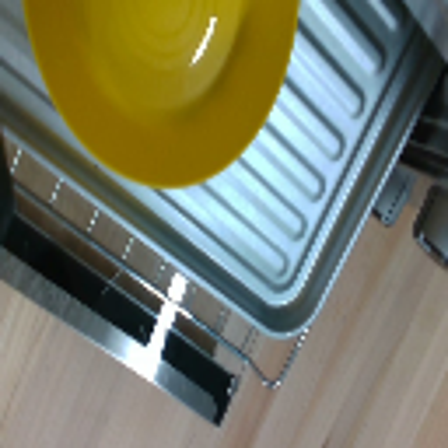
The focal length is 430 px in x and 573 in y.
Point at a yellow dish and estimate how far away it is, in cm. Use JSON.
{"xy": [162, 78], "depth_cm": 22.9}
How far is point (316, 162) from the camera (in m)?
0.26
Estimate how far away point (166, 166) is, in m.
0.21
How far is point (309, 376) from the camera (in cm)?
40.3
